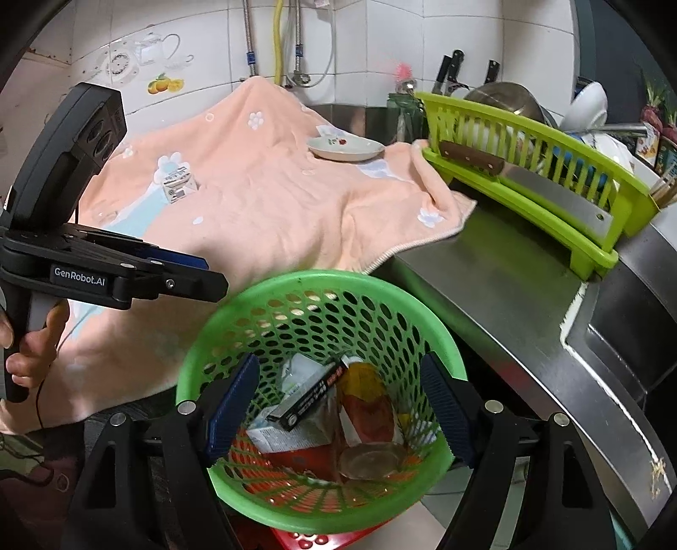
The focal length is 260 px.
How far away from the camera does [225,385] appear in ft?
0.28

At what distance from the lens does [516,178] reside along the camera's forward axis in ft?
0.93

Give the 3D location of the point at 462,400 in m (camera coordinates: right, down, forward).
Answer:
(0.044, 0.039, 0.077)

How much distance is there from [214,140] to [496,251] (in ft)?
2.12

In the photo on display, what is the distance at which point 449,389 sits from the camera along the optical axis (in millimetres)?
84

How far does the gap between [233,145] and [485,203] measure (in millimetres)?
570

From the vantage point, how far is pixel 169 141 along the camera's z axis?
48.3 cm

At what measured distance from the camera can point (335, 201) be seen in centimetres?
32.1

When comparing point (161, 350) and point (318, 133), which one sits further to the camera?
point (318, 133)

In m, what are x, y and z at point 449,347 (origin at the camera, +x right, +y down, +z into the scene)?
(0.107, 0.057, 0.229)

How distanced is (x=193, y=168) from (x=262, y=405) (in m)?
0.57

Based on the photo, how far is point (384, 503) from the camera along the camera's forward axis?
5.40 inches

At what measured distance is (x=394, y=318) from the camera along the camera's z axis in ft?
0.97

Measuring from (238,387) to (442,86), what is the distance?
2.859ft

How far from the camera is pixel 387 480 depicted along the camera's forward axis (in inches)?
7.85

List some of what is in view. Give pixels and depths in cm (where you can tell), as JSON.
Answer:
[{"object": "peach towel", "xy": [254, 203], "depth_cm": 36.9}, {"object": "white milk-type carton", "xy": [275, 440], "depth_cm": 27.4}, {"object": "round clear lid", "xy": [370, 461]}, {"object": "small milk carton", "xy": [178, 186], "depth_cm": 40.7}, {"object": "shallow dish", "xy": [345, 149]}, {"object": "steel counter", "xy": [487, 271], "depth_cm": 26.7}]

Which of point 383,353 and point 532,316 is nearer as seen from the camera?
point 532,316

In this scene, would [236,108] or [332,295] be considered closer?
[332,295]
